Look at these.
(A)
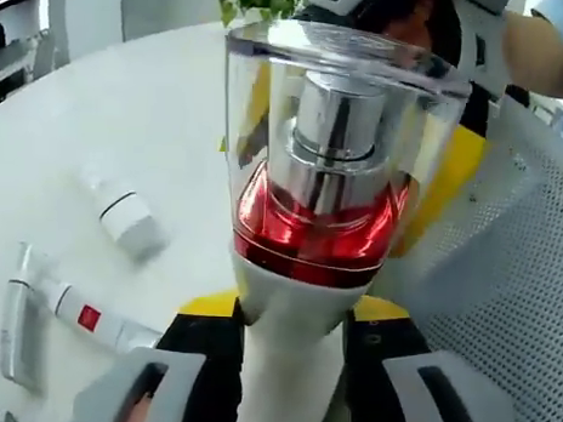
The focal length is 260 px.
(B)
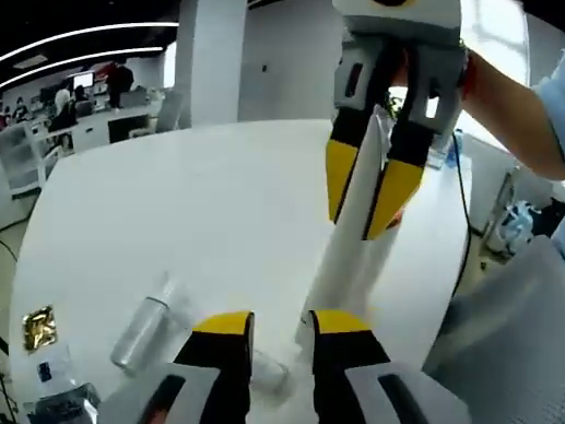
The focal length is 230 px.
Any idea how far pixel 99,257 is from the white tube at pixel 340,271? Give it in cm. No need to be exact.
33
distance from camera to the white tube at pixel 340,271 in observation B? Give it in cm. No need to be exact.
14
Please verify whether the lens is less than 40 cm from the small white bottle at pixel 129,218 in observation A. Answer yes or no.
yes
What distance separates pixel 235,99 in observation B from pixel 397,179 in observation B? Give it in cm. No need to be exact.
331
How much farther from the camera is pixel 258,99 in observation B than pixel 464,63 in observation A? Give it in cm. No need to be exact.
347
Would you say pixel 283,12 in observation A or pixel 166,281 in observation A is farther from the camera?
pixel 283,12 in observation A
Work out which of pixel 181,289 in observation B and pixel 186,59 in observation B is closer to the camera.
pixel 181,289 in observation B
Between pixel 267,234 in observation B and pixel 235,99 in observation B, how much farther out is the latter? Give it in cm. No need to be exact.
259
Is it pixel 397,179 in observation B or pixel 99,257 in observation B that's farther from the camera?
pixel 99,257 in observation B
